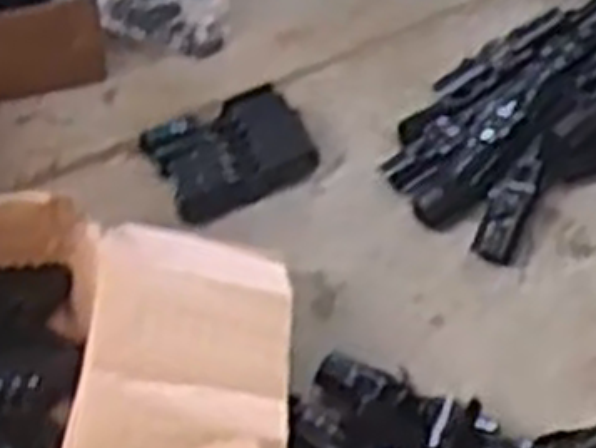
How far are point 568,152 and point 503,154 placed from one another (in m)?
0.053

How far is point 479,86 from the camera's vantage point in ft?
3.817

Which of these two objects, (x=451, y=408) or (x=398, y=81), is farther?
(x=398, y=81)

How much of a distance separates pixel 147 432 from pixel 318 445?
0.535ft

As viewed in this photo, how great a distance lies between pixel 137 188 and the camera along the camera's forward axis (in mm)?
1112

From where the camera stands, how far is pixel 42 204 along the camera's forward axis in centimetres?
96.1

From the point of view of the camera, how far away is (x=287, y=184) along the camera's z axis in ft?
3.713

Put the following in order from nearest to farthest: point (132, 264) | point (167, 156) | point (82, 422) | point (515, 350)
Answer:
point (82, 422) → point (132, 264) → point (515, 350) → point (167, 156)

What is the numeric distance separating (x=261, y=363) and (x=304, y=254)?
218 mm

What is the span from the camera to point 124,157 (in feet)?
3.796

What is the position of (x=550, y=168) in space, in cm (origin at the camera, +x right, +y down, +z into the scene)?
(20.7, -4.7, 111.3)

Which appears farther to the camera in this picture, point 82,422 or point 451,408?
point 451,408

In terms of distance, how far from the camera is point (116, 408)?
827 millimetres

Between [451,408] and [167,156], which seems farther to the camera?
[167,156]

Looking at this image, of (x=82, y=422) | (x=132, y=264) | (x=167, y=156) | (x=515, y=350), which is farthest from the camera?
(x=167, y=156)

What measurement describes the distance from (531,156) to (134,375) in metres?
0.427

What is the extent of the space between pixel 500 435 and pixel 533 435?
26 mm

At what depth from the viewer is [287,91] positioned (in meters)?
1.182

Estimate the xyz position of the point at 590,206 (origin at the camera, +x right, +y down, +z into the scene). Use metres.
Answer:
(0.241, -0.015, 1.122)

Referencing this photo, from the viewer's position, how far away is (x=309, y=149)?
1.145 meters

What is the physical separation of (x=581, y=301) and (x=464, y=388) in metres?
0.139

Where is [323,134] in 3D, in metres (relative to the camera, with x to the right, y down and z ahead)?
(0.021, -0.077, 1.158)

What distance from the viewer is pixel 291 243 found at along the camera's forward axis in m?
1.096
